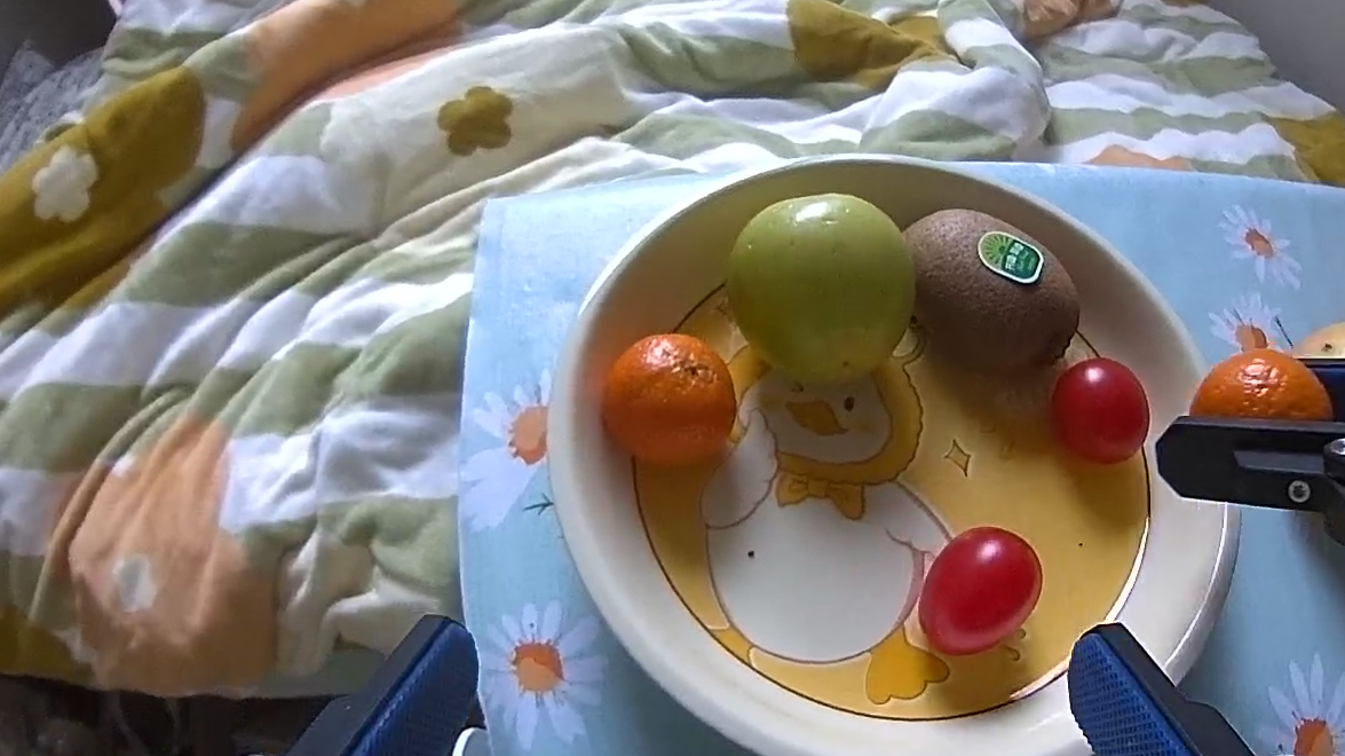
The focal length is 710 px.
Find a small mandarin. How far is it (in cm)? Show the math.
Position in the image: (667, 399)
Endpoints: (600, 401), (736, 401)
Apparent span = 736 - 600 = 136 px
True span ≈ 3.6 cm
Depth = focal length × true span / apparent span = 710 × 3.6 / 136 = 18.8 cm
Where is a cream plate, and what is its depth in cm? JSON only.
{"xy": [656, 651], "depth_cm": 14.7}
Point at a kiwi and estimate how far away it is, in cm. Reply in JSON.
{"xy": [994, 290], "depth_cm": 20.0}
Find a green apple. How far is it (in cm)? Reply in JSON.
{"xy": [822, 284], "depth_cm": 18.4}
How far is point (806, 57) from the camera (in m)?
0.60
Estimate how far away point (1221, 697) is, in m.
0.18
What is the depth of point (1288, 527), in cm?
21.2
